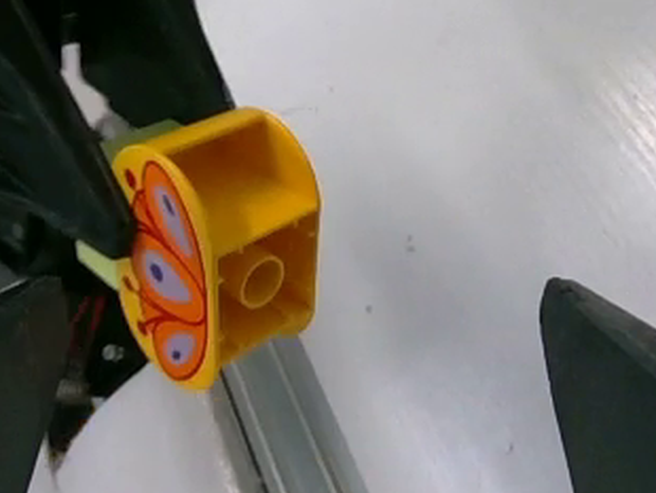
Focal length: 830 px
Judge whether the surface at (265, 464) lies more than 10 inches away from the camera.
yes
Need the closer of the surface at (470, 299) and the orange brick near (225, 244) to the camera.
the orange brick near (225, 244)
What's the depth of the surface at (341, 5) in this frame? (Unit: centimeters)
50.4 centimeters
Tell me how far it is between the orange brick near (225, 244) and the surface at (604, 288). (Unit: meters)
0.238 meters
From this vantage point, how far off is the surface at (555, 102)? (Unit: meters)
0.399 meters
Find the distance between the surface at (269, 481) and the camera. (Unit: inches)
18.0 inches
